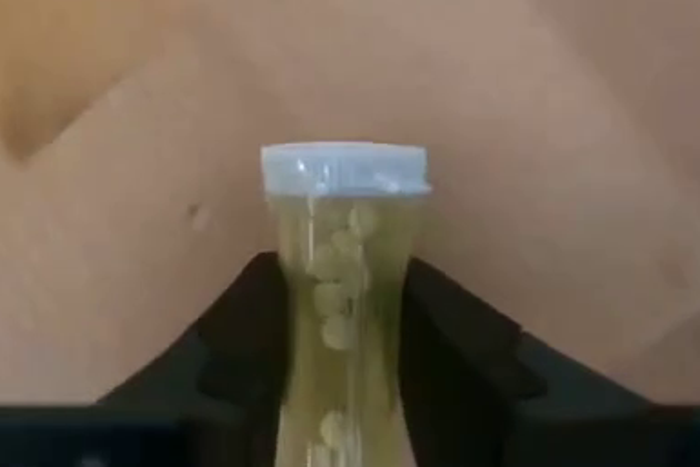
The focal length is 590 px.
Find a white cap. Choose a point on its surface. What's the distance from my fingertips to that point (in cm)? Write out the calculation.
Where the fingertips would meet: at (343, 282), depth ≈ 10.9 cm
White cap: at (319, 168), depth ≈ 9.5 cm
Ahead = object depth - fingertip depth = 9.5 - 10.9 = -1.4 cm
Right of the fingertips ≈ -0.5 cm
Down from the fingertips ≈ -2.1 cm
Total distance = √(ahead² + right² + down²) = √((-1.4)² + (-0.5)² + (-2.1)²) = 2.6 cm
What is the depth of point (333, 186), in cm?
9.4
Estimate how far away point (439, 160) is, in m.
0.103
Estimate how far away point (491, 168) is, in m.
0.102
